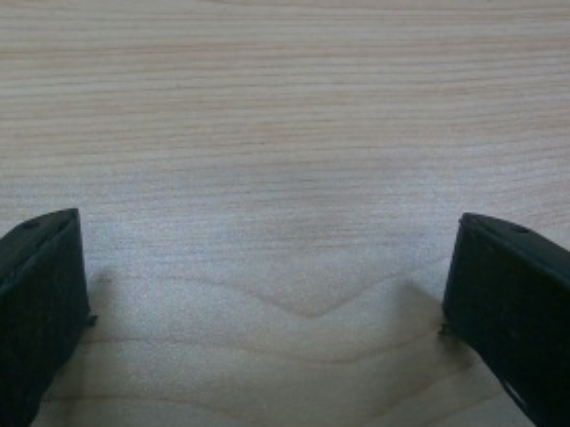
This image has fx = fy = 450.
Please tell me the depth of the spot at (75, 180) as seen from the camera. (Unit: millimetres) 113 mm
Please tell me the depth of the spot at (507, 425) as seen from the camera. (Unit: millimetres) 98 mm
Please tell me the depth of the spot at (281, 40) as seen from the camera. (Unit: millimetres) 144 mm
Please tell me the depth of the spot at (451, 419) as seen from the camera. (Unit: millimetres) 98 mm
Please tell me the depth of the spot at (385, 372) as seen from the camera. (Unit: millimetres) 101 mm
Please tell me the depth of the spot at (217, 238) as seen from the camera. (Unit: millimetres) 111 mm
